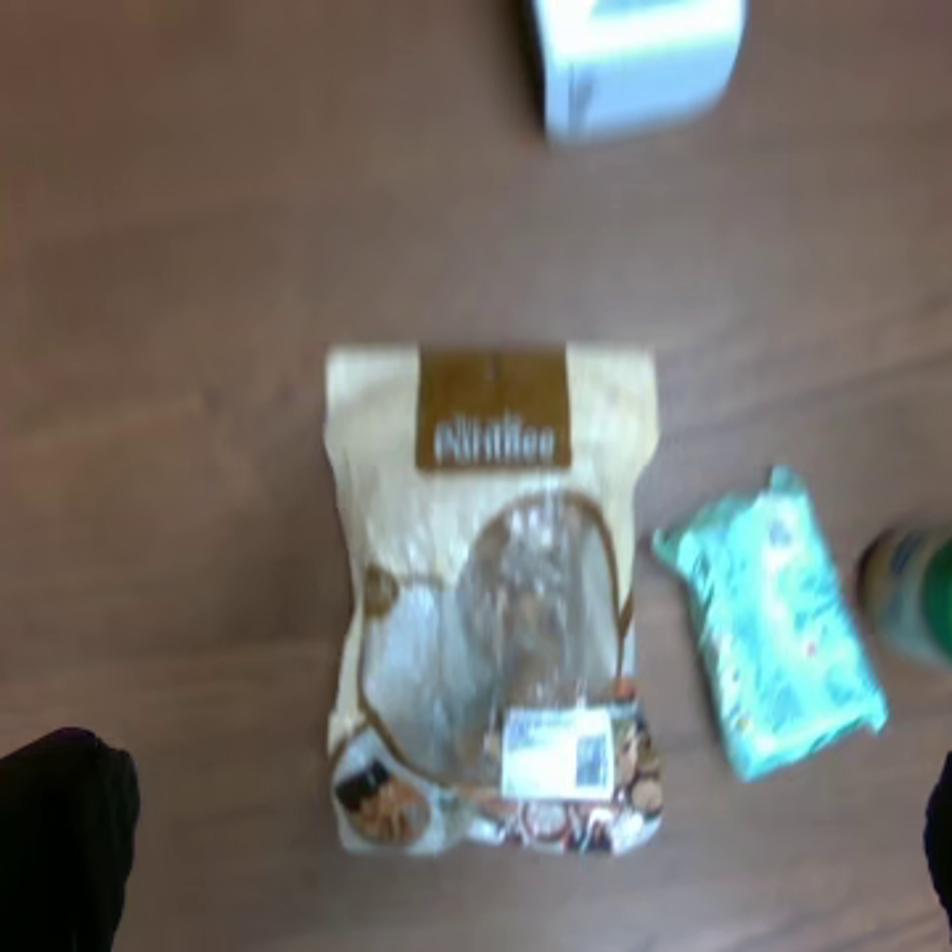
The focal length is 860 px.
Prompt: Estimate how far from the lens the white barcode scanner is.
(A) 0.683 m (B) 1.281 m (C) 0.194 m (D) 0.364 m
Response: (D) 0.364 m

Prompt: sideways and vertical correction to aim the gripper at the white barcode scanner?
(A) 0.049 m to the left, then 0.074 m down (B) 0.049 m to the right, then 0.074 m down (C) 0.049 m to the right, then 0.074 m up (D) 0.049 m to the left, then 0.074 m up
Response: (C) 0.049 m to the right, then 0.074 m up

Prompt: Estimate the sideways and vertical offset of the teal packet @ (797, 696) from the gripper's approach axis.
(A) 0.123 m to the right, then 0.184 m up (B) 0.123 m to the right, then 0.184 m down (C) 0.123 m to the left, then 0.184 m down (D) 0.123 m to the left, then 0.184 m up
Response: (B) 0.123 m to the right, then 0.184 m down

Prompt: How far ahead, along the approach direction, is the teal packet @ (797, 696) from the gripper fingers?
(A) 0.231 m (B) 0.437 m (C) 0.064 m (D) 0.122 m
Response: (A) 0.231 m

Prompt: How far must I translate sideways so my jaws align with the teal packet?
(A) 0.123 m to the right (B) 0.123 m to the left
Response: (A) 0.123 m to the right

